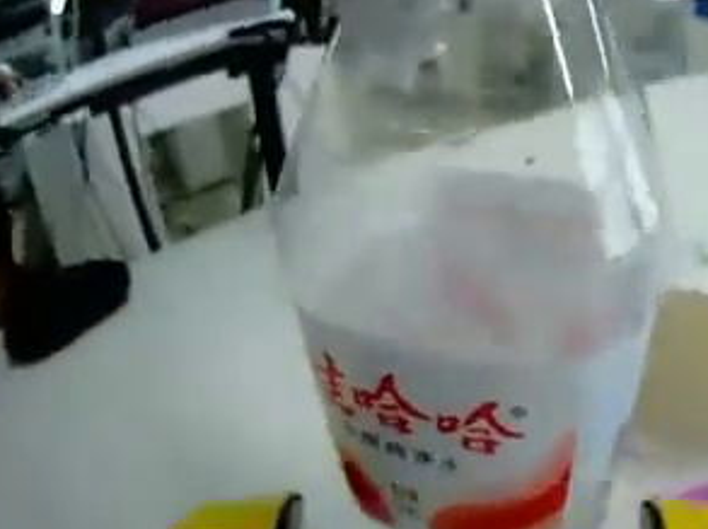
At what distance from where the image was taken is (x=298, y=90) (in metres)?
1.771

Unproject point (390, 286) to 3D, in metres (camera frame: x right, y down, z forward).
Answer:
(0.004, 0.003, 0.064)

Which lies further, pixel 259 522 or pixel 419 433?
pixel 259 522

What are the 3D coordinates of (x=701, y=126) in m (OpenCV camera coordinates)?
(0.401, -0.170, 0.488)

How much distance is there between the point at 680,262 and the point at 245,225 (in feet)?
1.031

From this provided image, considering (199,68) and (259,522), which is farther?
(199,68)

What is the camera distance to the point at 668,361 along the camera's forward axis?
13.3cm

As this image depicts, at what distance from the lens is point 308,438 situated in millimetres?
193

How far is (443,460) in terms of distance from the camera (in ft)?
0.231

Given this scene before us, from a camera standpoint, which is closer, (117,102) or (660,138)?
(117,102)

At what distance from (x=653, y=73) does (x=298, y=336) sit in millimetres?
2851

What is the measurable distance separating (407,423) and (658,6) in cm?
314.4

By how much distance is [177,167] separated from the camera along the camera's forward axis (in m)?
2.486

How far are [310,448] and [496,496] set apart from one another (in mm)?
129

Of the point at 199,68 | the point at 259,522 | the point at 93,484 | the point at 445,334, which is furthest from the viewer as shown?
the point at 199,68

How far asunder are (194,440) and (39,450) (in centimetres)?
8.9

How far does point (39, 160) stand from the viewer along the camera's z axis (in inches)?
51.50

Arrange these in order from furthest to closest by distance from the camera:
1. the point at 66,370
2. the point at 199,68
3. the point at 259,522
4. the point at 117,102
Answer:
the point at 199,68 > the point at 117,102 > the point at 66,370 > the point at 259,522

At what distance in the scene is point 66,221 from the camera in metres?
1.408

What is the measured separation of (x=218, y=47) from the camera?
0.374 m

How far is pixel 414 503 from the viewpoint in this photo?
0.257ft

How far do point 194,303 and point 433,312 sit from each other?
0.864 ft

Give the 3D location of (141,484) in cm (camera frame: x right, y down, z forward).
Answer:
(-9.0, 8.6, 18.2)
